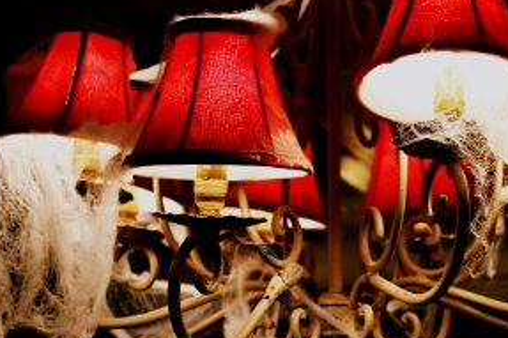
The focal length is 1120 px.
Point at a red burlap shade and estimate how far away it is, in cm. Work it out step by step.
Pixel: (218, 105)
Opposite edges: (209, 16), (229, 179)
Apparent size = sqrt((229 - 209)^2 + (179 - 16)^2) = 164 px
Actual size ≈ 11.4 cm
Distance from the camera = focal length * actual size / apparent size = 1120 * 11.4 / 164 = 77.9 cm
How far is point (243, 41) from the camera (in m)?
0.800
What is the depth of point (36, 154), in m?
0.863
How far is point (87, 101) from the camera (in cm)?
85.8
